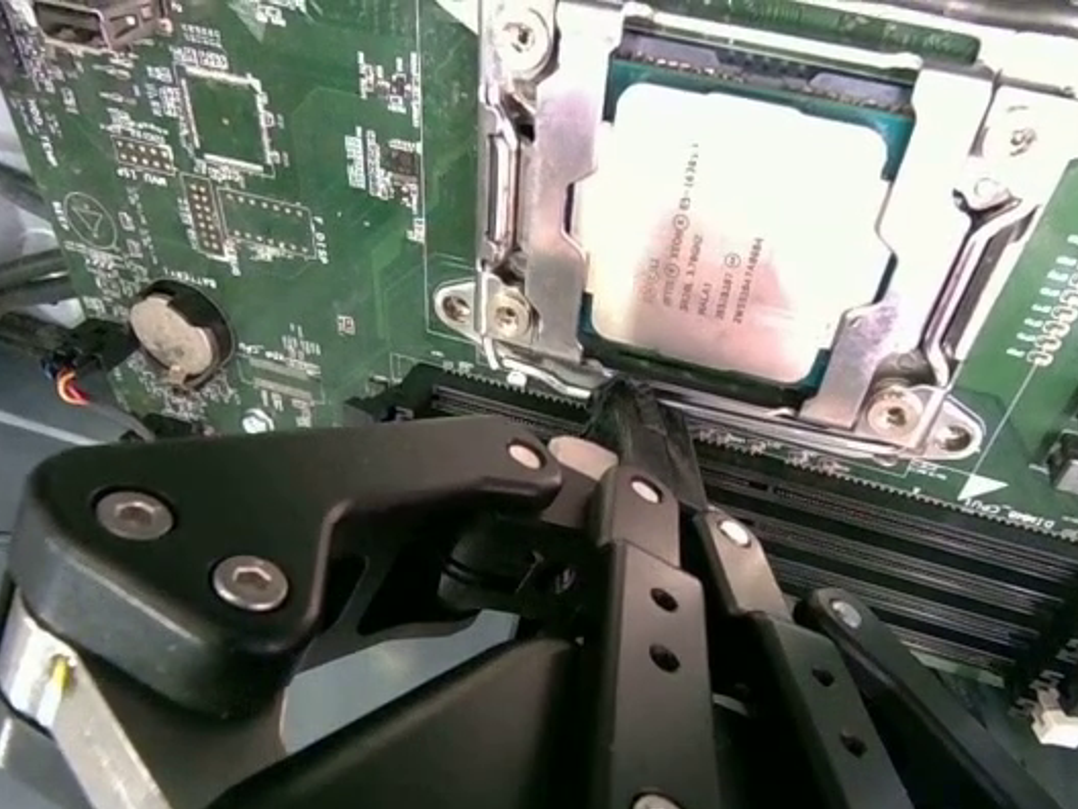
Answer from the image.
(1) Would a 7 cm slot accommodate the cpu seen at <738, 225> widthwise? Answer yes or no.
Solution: yes
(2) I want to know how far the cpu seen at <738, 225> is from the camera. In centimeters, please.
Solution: 12.3 cm
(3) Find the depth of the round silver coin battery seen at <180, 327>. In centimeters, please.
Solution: 17.6 cm
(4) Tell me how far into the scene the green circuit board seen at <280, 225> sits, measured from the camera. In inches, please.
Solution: 6.2 in
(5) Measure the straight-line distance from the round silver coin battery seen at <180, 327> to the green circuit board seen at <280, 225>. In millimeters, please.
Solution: 37 mm
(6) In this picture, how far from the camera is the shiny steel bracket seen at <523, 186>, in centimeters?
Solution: 13.1 cm
